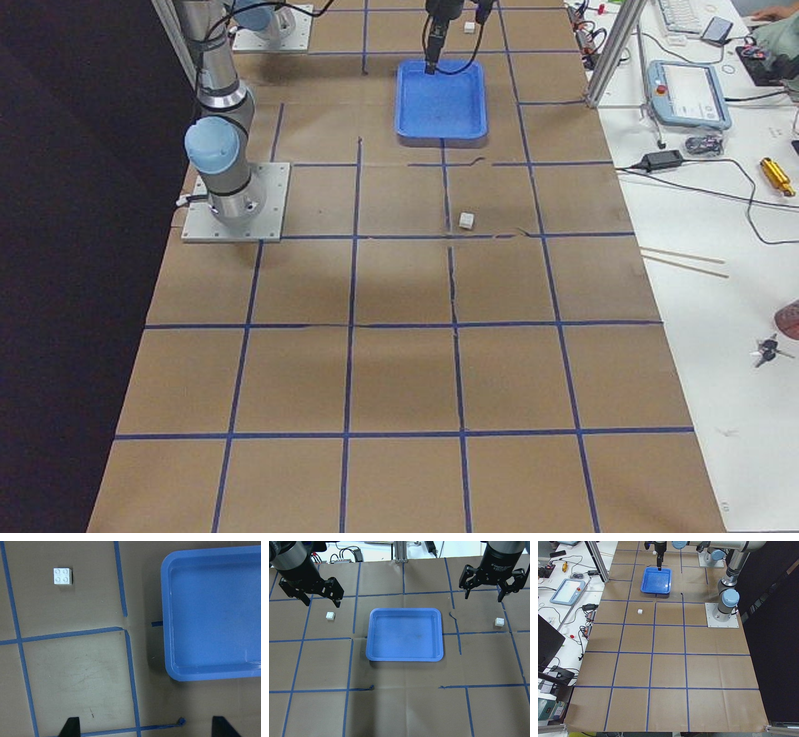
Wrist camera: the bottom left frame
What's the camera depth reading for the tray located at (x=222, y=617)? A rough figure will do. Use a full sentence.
The camera is separated from the tray located at (x=222, y=617) by 47 centimeters.
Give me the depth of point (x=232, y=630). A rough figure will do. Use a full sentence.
In camera coordinates, point (x=232, y=630) has a depth of 47 centimeters.
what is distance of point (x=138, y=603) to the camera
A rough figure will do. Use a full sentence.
From the viewpoint of this photo, point (x=138, y=603) is 47 centimeters away.
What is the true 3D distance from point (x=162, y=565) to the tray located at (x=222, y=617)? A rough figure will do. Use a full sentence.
The distance separating point (x=162, y=565) and the tray located at (x=222, y=617) is roughly 17 centimeters.
